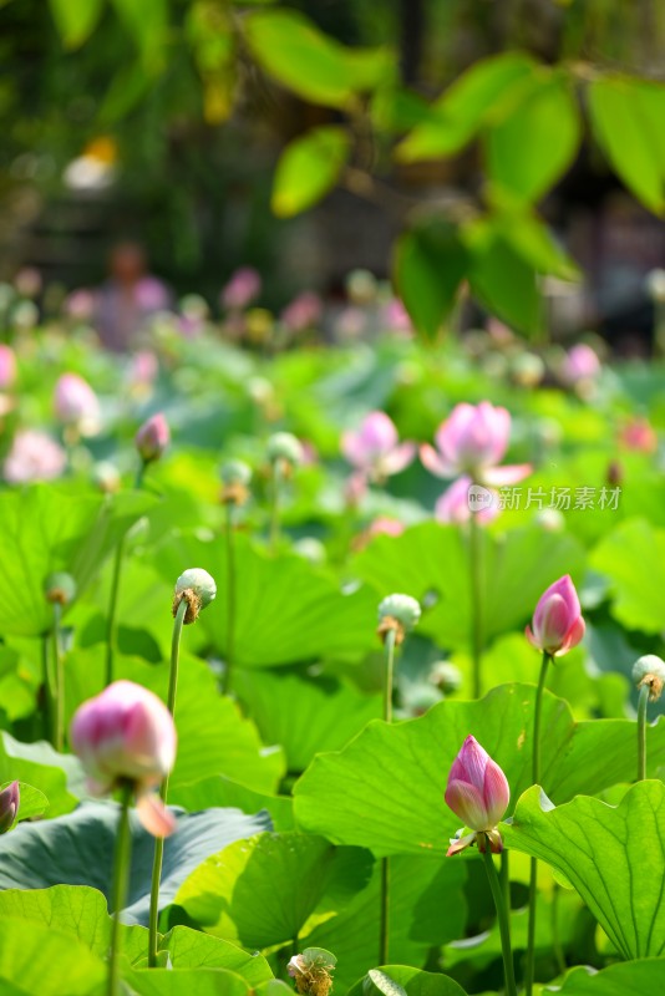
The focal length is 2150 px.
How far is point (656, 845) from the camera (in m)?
2.12
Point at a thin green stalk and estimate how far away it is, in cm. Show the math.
Pixel: (163, 793)
Opposite edges: (151, 967), (181, 599)
Size in pixels = √((181 − 151)² + (967 − 599)²) = 369 px
True size ≈ 35.9 cm
Distance from the camera = focal length × true size ÷ size in pixels = 2150 × 35.9 ÷ 369 = 209.2 cm
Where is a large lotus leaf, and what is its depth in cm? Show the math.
Pixel: (450, 574)
Opposite edges: (358, 574), (579, 574)
Size in pixels = 579 − 358 = 221 px
True size ≈ 32.5 cm
Distance from the camera = focal length × true size ÷ size in pixels = 2150 × 32.5 ÷ 221 = 316.2 cm
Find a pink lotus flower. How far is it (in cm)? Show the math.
Pixel: (127, 747)
Opposite edges: (105, 689), (161, 836)
Size in pixels = √((161 − 105)² + (836 − 689)²) = 157 px
True size ≈ 13.0 cm
Distance from the camera = focal length × true size ÷ size in pixels = 2150 × 13.0 ÷ 157 = 178.0 cm
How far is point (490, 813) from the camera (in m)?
2.08
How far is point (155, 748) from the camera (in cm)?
177.3
